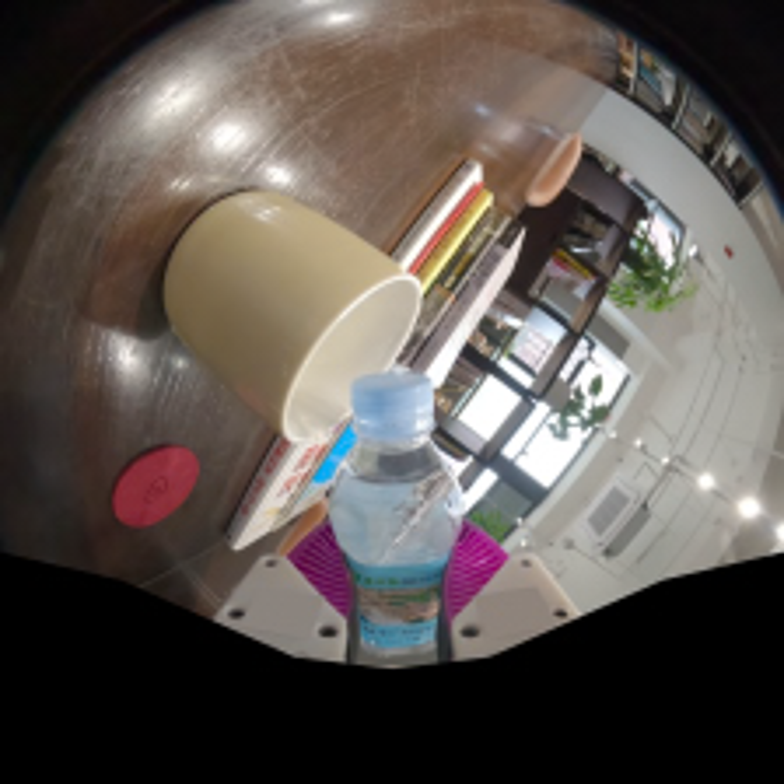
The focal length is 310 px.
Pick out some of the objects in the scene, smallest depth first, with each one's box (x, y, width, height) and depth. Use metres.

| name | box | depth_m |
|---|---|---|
| cream cup | [164, 192, 256, 249] | 0.081 |
| red round coaster | [112, 448, 88, 80] | 0.168 |
| book | [392, 158, 91, 112] | 0.238 |
| book | [410, 182, 73, 91] | 0.263 |
| book | [416, 189, 78, 101] | 0.266 |
| book | [228, 438, 101, 112] | 0.304 |
| book | [410, 220, 115, 168] | 0.310 |
| green potted plant | [550, 374, 59, 67] | 1.494 |

